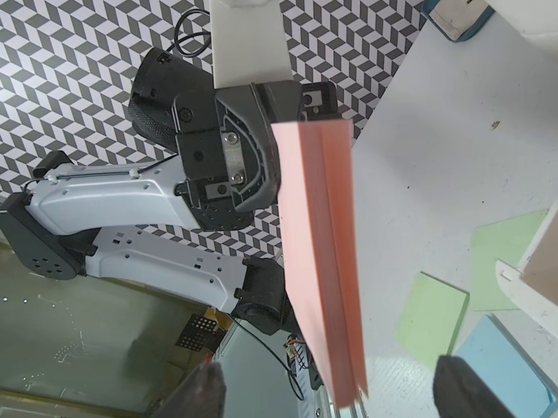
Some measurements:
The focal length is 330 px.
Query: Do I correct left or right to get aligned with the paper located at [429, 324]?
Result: right
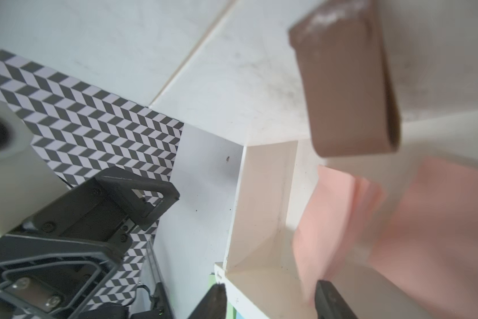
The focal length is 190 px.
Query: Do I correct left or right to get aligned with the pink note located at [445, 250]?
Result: right
